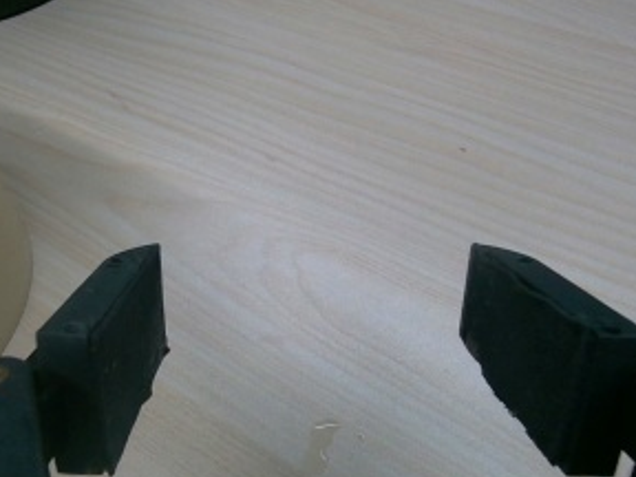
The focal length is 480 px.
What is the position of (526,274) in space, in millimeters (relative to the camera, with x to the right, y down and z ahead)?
(36, 6, 87)

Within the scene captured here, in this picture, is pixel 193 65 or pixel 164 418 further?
pixel 193 65

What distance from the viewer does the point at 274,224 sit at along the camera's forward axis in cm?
20.1

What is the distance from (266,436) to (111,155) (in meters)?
0.147

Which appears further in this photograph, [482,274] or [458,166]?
[458,166]

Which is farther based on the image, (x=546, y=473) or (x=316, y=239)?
(x=316, y=239)

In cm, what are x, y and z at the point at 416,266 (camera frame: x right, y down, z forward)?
(3.8, 1.1, 19.4)

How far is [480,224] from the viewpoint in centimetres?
20.8

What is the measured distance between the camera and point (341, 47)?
0.913ft

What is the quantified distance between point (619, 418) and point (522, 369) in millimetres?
15

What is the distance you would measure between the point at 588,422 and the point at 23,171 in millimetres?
231

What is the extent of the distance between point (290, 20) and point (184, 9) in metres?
0.068

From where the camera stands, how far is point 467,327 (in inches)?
4.06

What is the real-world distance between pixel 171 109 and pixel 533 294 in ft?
0.679

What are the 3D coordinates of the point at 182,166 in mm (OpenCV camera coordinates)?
(-63, -33, 218)

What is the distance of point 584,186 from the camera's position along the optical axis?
0.224 m

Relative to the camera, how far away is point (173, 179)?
0.213 m

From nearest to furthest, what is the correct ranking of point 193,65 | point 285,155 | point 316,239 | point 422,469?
point 422,469
point 316,239
point 285,155
point 193,65

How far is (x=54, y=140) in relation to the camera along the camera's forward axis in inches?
8.80

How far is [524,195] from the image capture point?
21.9 centimetres

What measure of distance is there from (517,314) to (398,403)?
8.7cm

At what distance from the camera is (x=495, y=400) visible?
165 millimetres

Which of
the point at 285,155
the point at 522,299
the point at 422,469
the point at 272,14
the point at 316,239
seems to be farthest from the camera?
the point at 272,14
